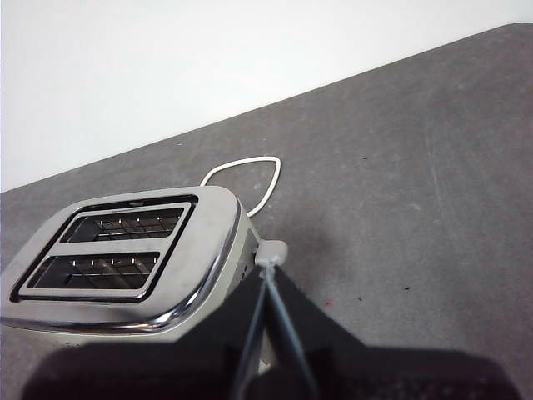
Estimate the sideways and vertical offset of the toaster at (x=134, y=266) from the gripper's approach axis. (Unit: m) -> It's 0.125 meters to the left and 0.107 meters down.
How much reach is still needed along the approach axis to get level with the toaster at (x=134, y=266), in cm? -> That'd be 18.0 centimeters.
